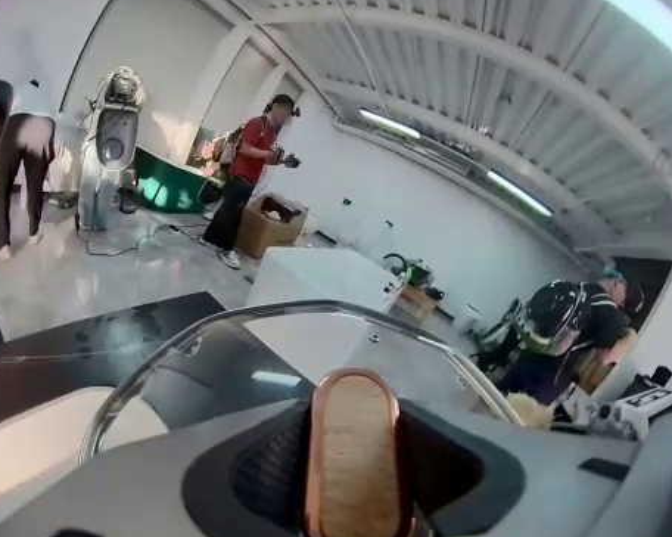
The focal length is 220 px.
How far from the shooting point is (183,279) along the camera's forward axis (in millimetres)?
1501

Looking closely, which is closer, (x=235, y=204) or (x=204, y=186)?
(x=235, y=204)

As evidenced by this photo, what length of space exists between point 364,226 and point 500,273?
285.9 centimetres

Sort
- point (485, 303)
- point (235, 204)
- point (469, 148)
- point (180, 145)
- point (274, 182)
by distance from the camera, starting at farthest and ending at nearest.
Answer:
point (274, 182), point (485, 303), point (469, 148), point (180, 145), point (235, 204)

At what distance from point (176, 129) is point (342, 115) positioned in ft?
10.478

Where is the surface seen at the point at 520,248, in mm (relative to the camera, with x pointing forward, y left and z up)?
(3368, -3435, 442)

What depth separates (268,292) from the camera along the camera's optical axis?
123.9 centimetres

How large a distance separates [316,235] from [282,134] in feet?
7.079

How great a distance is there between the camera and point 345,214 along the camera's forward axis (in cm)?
471.7

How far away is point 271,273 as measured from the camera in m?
1.219

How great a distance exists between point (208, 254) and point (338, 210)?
10.661 ft

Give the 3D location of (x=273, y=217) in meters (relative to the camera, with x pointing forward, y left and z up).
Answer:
(2.410, 0.691, 0.565)

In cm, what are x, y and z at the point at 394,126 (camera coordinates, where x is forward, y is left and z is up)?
(327.4, -91.4, 235.9)

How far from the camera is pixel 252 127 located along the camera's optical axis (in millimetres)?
1787

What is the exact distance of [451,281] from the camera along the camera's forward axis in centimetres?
395.2

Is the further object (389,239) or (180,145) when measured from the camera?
(389,239)

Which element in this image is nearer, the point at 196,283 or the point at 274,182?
the point at 196,283

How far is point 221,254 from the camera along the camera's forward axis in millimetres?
2101

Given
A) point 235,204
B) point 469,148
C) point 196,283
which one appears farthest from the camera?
point 469,148

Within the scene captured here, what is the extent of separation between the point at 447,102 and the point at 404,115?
2.961 ft

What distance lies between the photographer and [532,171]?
2236 millimetres

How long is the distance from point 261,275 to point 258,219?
1.269 m

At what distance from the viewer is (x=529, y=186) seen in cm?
269.2
